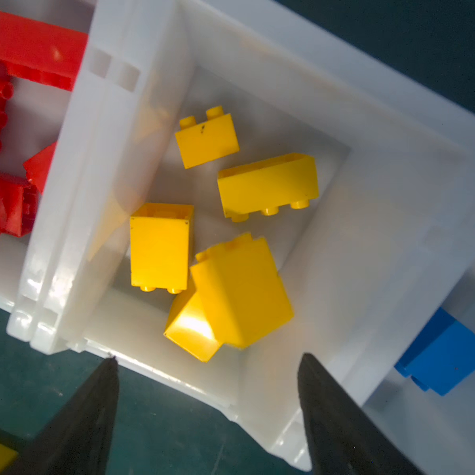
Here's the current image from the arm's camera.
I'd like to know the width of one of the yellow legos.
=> Approx. 3.7 centimeters.
